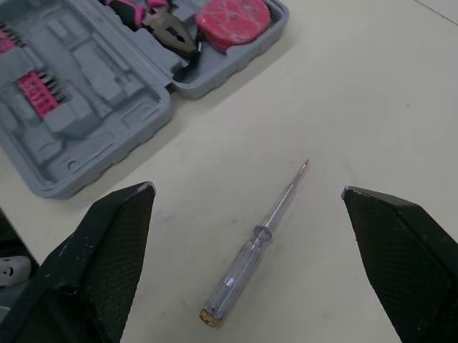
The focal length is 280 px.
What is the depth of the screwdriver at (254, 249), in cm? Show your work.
Physical span ~ 12.6 cm
Edge pixels: (207, 323), (307, 168)
Span in pixels = sqrt((307 - 207)**2 + (323 - 168)**2) = 184 px
Depth = focal length * physical span / span in pixels = 280 * 12.6 / 184 = 19.2 cm
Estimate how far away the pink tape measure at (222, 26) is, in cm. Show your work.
Physical span ~ 6.0 cm
Edge pixels: (197, 26), (268, 26)
Span in pixels = 268 - 197 = 71 px
Depth = focal length * physical span / span in pixels = 280 * 6.0 / 71 = 23.7 cm
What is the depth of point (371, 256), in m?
0.08
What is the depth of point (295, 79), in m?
0.23
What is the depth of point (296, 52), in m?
0.24
